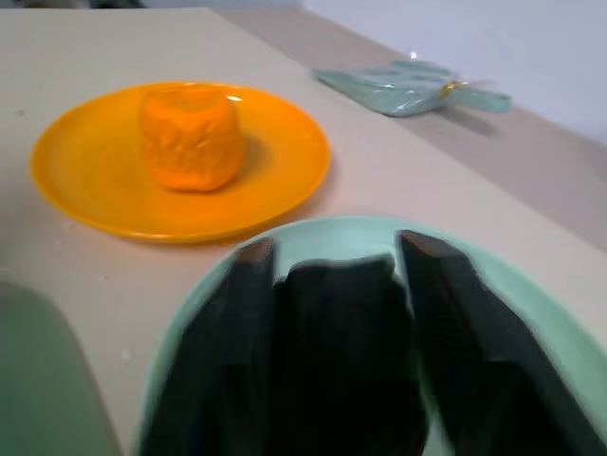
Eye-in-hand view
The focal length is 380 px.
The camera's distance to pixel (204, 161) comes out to 23cm.
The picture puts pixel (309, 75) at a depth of 44cm.
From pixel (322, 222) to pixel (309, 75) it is 28cm.
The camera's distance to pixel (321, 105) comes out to 38cm.
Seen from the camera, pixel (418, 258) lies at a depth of 8cm.
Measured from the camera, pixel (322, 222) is 22cm away.
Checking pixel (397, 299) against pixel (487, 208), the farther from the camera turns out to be pixel (487, 208).
